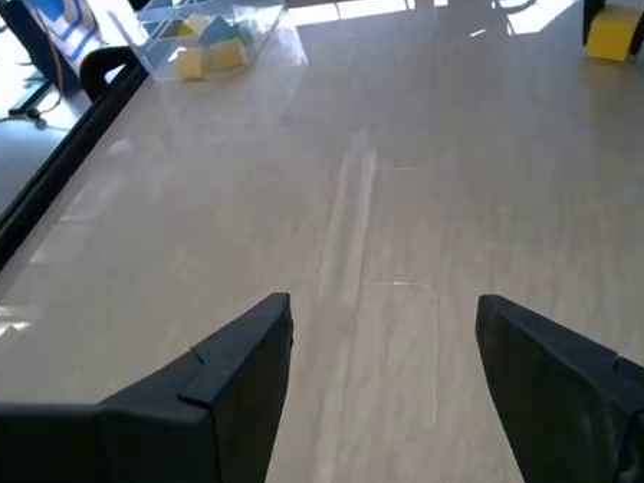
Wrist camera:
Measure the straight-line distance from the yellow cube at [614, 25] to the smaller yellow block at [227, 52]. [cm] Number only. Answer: 34.7
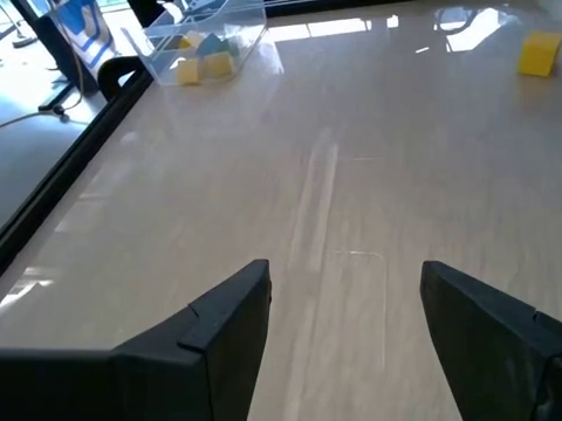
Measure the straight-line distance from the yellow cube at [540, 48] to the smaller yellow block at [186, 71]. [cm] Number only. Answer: 39.9
